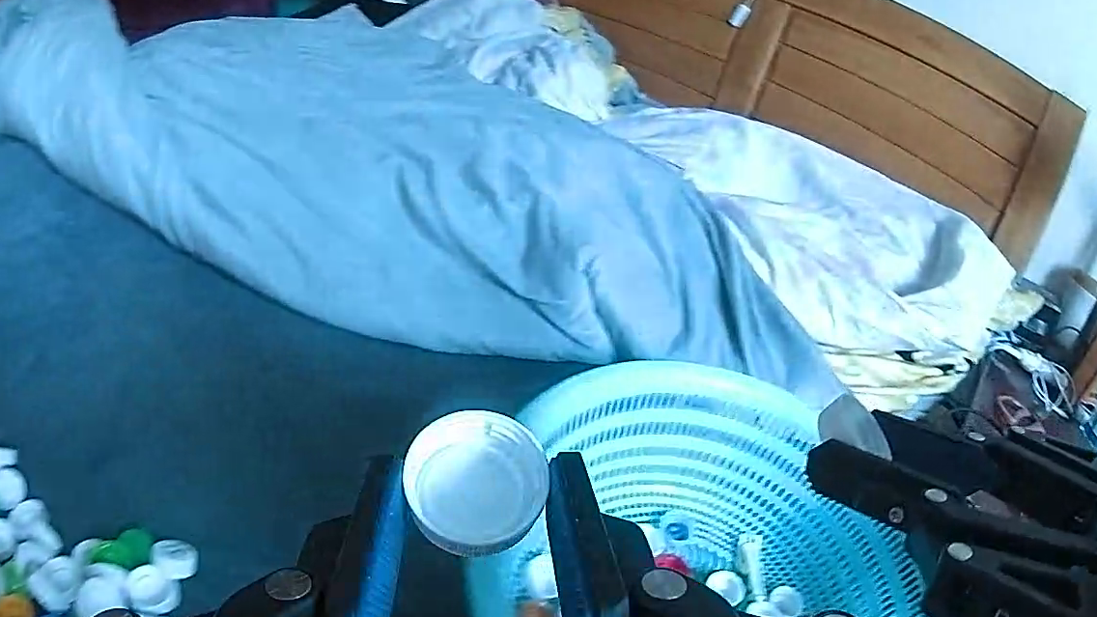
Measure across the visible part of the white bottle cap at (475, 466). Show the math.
Real size ≈ 3.1 cm
Edge pixels: (475, 409), (475, 555)
Apparent size = 555 - 409 = 146 px
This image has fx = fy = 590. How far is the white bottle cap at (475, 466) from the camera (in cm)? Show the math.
Distance from the camera = focal length * real size / apparent size = 590 * 3.1 / 146 = 12.5 cm
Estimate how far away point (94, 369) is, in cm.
47.0
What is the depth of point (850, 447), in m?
0.156
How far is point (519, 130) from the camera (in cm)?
78.4
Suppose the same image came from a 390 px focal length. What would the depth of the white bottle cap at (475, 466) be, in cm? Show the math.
Distance from the camera = focal length * real size / apparent size = 390 * 3.1 / 146 = 8.3 cm
